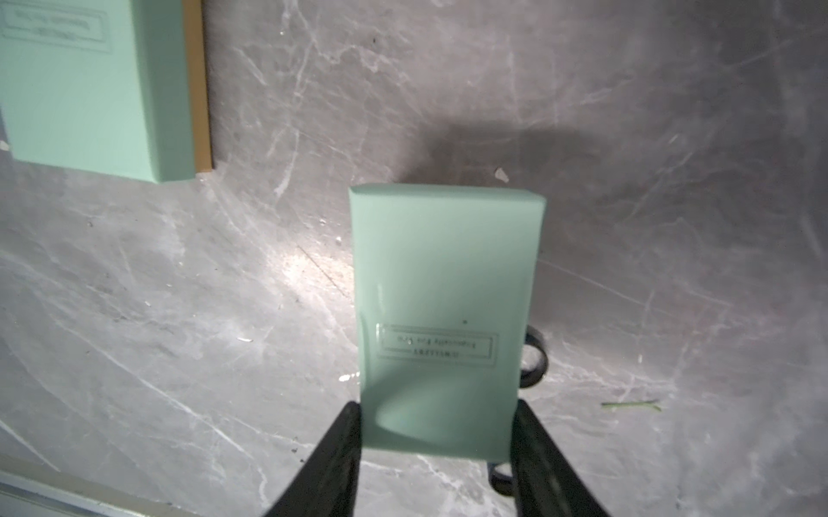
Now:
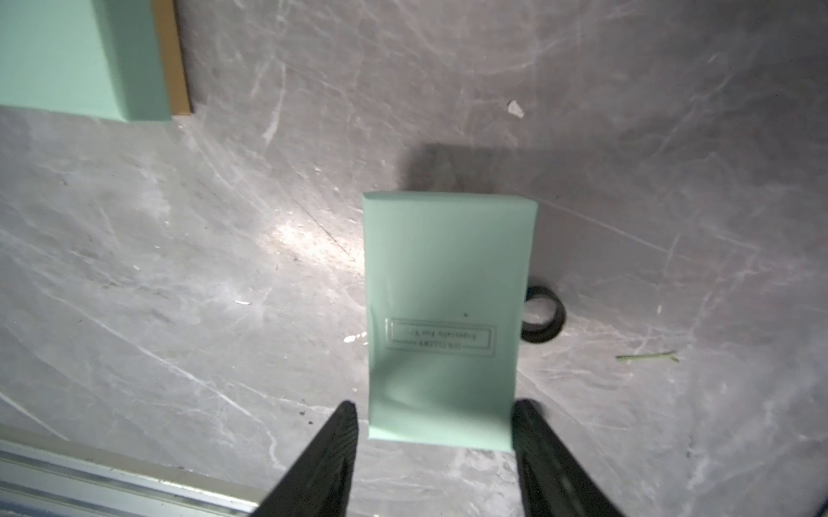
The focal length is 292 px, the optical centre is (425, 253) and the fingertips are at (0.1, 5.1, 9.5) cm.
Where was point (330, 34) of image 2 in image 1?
[339, 108]
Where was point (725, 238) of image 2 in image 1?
[697, 294]
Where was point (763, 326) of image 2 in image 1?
[741, 378]
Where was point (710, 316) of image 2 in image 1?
[689, 367]
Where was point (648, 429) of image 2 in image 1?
[636, 478]
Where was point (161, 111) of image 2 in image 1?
[187, 172]
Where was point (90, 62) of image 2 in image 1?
[131, 134]
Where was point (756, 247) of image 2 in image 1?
[727, 304]
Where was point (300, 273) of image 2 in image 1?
[300, 314]
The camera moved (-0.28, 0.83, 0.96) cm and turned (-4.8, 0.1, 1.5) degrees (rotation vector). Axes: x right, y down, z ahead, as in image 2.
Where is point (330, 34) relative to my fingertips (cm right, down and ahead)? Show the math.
Match in image 1: (339, 108)
Lens distortion: small
With the camera's turn undone = (339, 108) rotated by (4.8, -0.1, -1.5) degrees = (330, 78)
Shift in y = 78 - 34 = 44 px
Pixels from centre = 78 - 253 = -175 px
Depth = (focal length * move down - pixels from centre * move ahead) / shift = (292 * 0.83 - (-175) * 0.96) / 44 = (242.36 - (-168)) / 44 = 410.36 / 44 = 9.3 cm
Right of the camera ≈ -3.1 cm
Down from the camera ≈ -6.5 cm
From the fingertips = (right, down, depth) - fingertips = (-3.1, -6.5, 9.3) - (0.1, 5.1, 9.5) = (-3.2, -11.6, -0.2) cm
Would the fingertips close on that exact spot? no
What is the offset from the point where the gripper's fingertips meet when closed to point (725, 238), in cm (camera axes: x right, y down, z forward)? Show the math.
Match in image 1: (697, 294)
Lens distortion: small
With the camera's turn undone = (697, 294) rotated by (4.8, -0.1, -1.5) degrees = (695, 262)
Shift in x = 695 - 725 = -30 px
Pixels from centre = 695 - 425 = 270 px
Depth = (focal length * move right - pixels from centre * move ahead) / shift = (292 * (-0.28) - 270 * 0.96) / (-30) = (-81.76 - 259.2) / (-30) = -340.96 / (-30) = 11.4 cm
Right of the camera = (x - centre x) * depth / focal length = (725 - 425) * 11.4 / 292 = 11.7 cm
Down from the camera = (y - centre y) * depth / focal length = (238 - 253) * 11.4 / 292 = -0.6 cm
From the fingertips = (right, down, depth) - fingertips = (11.7, -0.6, 11.4) - (0.1, 5.1, 9.5) = (11.6, -5.7, 1.9) cm
Would the fingertips close on that exact spot? no
